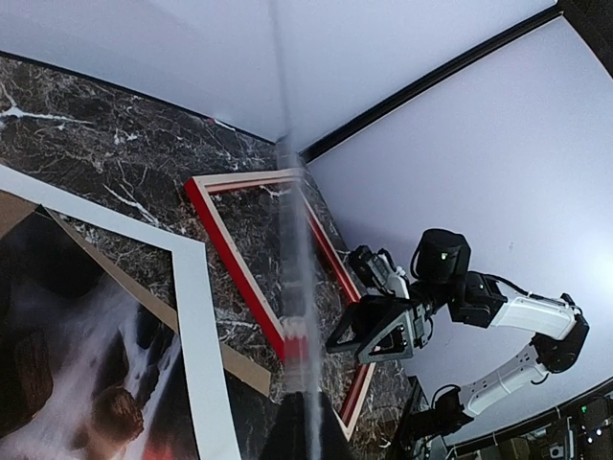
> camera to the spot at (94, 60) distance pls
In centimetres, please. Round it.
34 cm
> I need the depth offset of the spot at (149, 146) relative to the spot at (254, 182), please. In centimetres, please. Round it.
-17 cm
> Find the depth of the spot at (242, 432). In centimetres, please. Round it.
30 cm
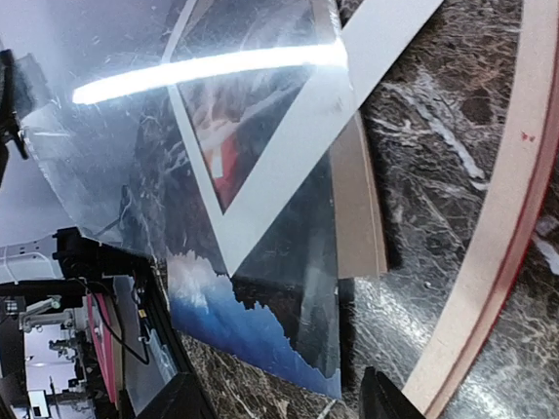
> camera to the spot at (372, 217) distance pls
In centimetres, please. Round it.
17 cm
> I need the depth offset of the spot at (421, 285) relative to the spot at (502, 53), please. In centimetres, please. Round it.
3 cm
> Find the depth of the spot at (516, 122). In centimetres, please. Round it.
10 cm
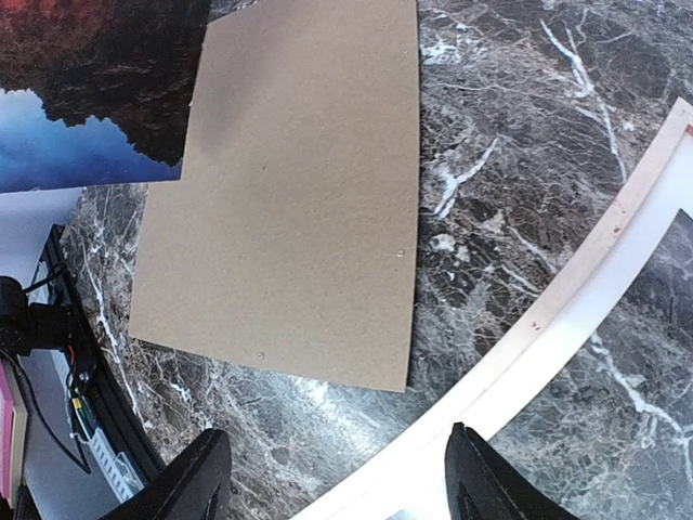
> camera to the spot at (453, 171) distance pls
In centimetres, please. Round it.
24 cm
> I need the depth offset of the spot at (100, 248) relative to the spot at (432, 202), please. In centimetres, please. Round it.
18 cm
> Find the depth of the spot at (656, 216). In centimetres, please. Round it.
17 cm
